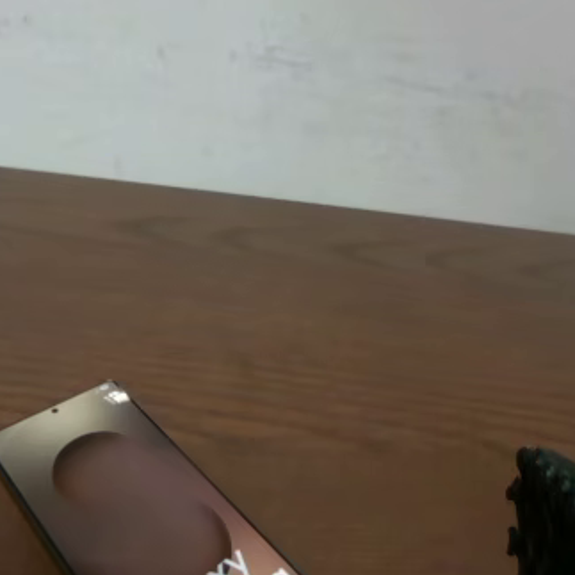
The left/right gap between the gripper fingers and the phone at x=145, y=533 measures 2.1 inches to the left.
